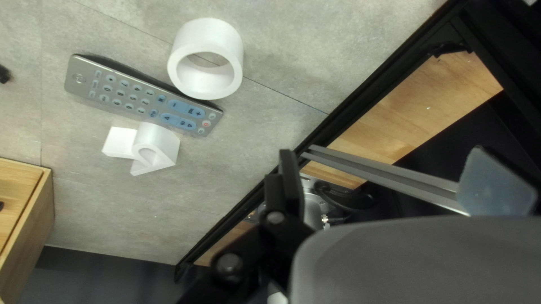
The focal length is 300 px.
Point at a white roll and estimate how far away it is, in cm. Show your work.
Position in the image: (207, 35)
Opposite edges: (203, 99), (207, 17)
Size in the image = √((207 - 203)² + (99 - 17)²) = 82 px
Physical size ≈ 7.2 cm
Distance = focal length × physical size / size in the image = 300 × 7.2 / 82 = 26.3 cm
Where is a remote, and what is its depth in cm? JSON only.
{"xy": [102, 80], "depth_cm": 28.9}
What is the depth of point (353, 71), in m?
0.320
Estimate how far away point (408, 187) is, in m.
0.255
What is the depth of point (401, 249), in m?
0.077
